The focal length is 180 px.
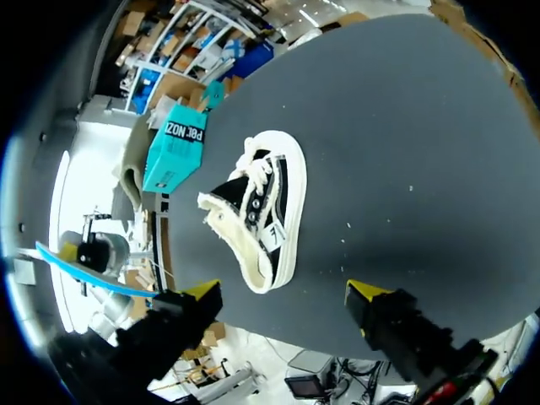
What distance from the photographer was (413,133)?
6.61 inches

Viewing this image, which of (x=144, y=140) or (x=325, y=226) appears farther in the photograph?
(x=144, y=140)

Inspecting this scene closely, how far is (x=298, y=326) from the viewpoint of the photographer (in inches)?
10.29

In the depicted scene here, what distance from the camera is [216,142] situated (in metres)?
0.468

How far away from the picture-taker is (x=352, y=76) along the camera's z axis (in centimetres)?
22.1

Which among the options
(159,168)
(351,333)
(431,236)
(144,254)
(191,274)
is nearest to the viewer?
(431,236)

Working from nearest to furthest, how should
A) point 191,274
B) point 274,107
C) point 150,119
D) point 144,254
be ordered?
point 274,107 → point 191,274 → point 144,254 → point 150,119

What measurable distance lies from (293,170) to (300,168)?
0.050 feet

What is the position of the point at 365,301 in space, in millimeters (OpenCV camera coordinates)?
(41, 42, 73)

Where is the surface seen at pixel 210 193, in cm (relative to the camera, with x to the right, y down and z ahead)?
(-8.7, -2.7, 20.4)

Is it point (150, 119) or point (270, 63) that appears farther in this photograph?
point (150, 119)

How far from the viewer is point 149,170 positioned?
617 millimetres

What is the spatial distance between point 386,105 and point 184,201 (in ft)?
2.180

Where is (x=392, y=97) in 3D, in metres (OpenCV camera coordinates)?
(0.166, -0.177, 0.182)

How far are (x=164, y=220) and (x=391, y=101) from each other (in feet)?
5.120

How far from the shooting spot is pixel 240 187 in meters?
0.221

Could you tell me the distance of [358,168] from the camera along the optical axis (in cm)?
22.0

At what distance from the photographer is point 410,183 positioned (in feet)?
0.572

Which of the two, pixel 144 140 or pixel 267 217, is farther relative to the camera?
pixel 144 140

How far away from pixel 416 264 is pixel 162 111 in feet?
7.216

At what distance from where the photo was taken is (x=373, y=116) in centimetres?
20.4

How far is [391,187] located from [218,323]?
207.5cm

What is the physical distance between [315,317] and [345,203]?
0.595 ft
